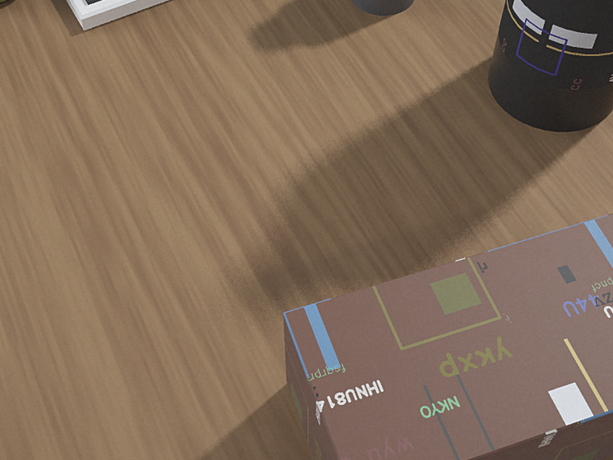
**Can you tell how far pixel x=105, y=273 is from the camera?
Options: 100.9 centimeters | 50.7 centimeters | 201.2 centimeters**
50.7 centimeters

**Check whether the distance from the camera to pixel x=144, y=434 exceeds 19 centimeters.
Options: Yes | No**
Yes

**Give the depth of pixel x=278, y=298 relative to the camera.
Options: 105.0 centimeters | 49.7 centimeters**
49.7 centimeters

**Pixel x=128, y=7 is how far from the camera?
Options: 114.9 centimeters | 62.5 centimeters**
62.5 centimeters

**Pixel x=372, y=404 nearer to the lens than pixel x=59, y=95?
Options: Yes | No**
Yes

